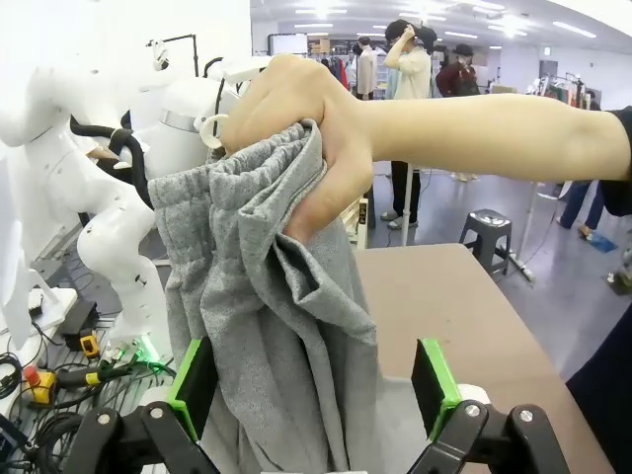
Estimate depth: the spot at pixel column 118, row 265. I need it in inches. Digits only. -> 24.8
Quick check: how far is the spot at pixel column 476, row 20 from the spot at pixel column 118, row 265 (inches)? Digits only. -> 271.9
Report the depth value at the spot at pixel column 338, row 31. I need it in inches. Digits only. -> 214.3
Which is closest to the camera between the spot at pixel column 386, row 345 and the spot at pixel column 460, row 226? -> spot at pixel column 386, row 345
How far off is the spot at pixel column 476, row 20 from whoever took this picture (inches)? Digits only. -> 200.3
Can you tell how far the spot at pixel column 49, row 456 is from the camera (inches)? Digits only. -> 19.3
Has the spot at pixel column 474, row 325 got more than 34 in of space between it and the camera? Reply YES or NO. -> NO
